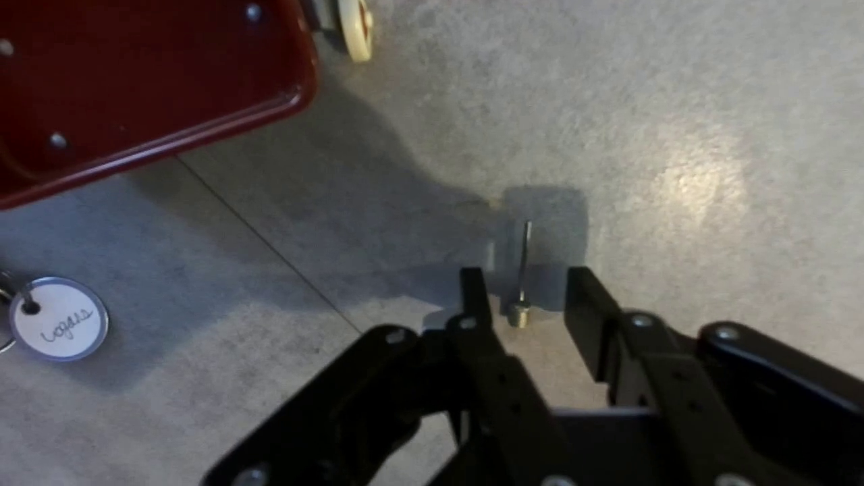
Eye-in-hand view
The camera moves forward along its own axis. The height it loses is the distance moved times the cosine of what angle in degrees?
20

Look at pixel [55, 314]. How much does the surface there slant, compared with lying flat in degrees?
11

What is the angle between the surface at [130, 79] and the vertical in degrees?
89

